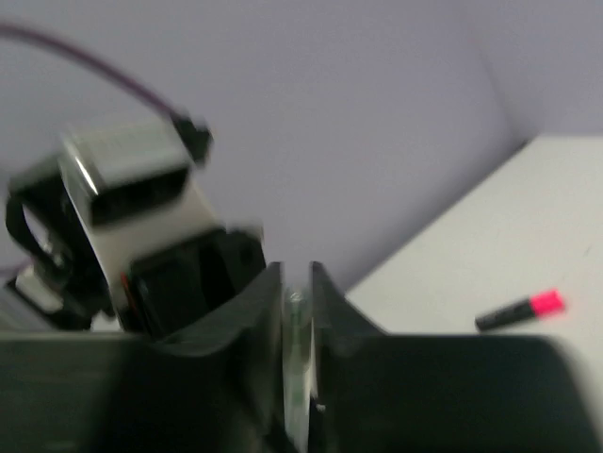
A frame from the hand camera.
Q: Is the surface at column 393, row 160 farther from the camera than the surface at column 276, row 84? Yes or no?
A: yes
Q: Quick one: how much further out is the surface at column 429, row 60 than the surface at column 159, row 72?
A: roughly 15.4 centimetres
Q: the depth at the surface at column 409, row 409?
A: roughly 3.0 centimetres
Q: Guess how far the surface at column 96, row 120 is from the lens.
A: roughly 57.1 centimetres
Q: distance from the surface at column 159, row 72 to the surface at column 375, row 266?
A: roughly 55.1 centimetres
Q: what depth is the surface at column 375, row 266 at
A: roughly 80.0 centimetres
